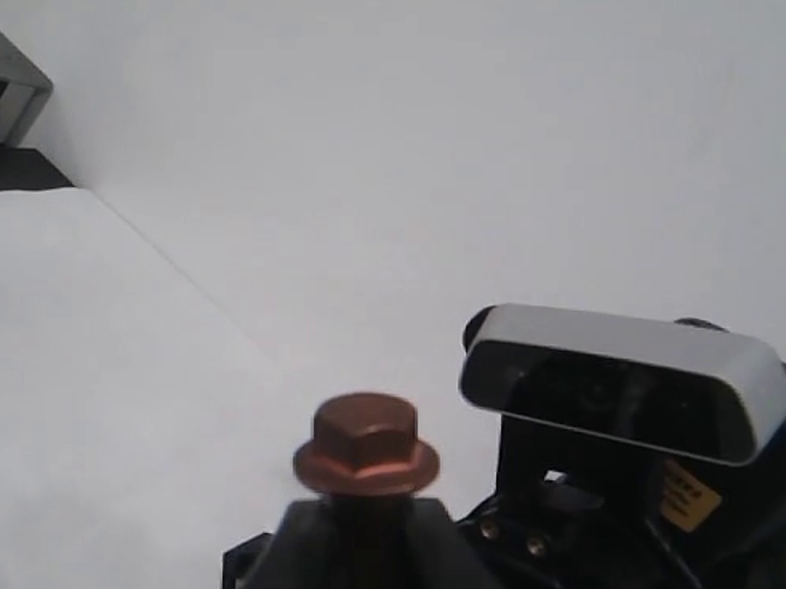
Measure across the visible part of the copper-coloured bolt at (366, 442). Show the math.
Actual span ≈ 1.4 cm
Opposite edges: (366, 392), (366, 496)
Span in pixels = 496 - 392 = 104 px
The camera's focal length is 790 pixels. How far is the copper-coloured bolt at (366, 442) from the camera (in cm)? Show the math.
Depth = focal length × actual span / span in pixels = 790 × 1.4 / 104 = 10.6 cm
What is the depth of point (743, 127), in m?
0.588
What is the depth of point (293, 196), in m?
0.718
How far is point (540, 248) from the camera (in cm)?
65.5
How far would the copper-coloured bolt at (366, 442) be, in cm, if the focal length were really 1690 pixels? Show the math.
Depth = focal length × actual span / span in pixels = 1690 × 1.4 / 104 = 22.8 cm
